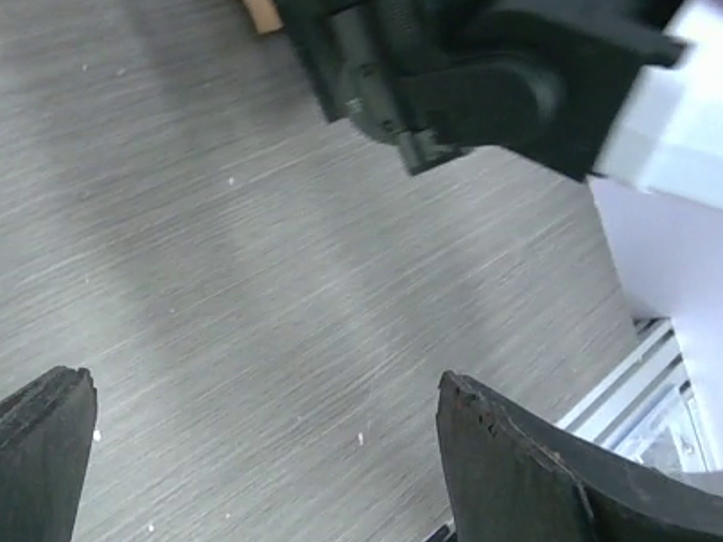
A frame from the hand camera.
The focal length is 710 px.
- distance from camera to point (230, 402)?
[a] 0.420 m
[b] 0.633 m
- [a]
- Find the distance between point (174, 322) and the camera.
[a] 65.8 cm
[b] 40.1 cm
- [b]
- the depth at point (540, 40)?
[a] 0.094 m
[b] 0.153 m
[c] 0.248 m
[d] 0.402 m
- [c]
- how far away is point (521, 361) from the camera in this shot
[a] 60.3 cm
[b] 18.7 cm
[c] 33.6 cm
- [a]
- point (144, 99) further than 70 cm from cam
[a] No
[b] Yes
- [a]
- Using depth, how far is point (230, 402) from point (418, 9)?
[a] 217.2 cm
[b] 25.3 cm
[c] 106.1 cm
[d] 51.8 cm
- [b]
